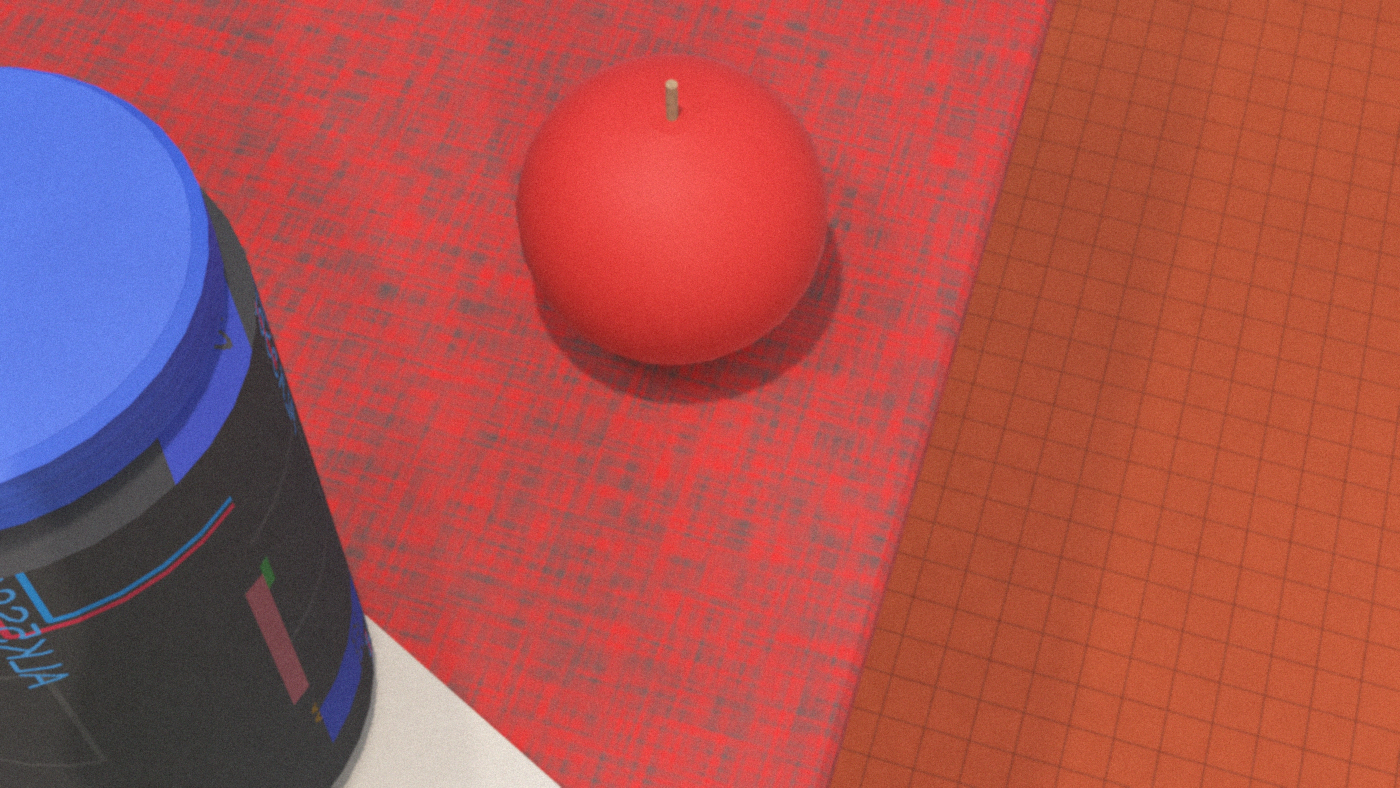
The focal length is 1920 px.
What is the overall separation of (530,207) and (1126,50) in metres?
0.991

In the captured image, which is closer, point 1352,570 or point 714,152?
point 714,152

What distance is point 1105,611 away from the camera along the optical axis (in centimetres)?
109.8

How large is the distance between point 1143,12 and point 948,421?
0.371m

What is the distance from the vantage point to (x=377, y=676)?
40.0cm

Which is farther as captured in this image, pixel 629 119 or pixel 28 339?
pixel 629 119

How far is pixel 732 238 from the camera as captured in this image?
0.396 m

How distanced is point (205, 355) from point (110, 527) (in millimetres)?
27

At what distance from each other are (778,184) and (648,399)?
65mm

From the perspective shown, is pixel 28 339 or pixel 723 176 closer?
pixel 28 339

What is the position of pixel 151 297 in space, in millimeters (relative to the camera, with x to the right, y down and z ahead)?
(-75, -13, 264)

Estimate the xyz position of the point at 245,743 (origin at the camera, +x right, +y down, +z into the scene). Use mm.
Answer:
(-80, 62, 339)

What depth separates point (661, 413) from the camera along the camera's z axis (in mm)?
436

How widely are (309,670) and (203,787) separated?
0.027m

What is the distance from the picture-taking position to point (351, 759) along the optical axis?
0.391 m

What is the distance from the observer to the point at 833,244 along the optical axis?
0.462 metres

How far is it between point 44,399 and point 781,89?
26.8cm

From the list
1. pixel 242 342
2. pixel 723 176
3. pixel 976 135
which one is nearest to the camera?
pixel 242 342

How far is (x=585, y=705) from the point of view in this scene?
0.399 metres

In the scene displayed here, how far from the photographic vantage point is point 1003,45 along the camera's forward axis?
0.496 meters

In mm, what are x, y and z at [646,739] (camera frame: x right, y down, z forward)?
(-11, 71, 395)

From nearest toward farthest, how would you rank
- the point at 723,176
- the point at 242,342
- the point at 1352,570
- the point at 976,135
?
the point at 242,342 < the point at 723,176 < the point at 976,135 < the point at 1352,570

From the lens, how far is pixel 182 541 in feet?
0.924
